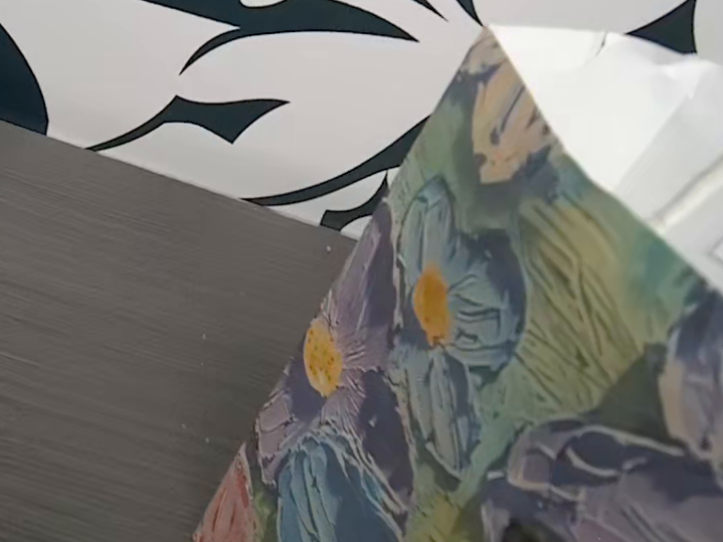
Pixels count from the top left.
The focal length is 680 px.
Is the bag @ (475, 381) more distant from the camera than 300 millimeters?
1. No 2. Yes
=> 1
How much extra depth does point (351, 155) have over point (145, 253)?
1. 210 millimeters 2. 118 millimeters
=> 2
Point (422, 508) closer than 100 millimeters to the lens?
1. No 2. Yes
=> 1
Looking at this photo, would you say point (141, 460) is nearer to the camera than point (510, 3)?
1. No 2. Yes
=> 2
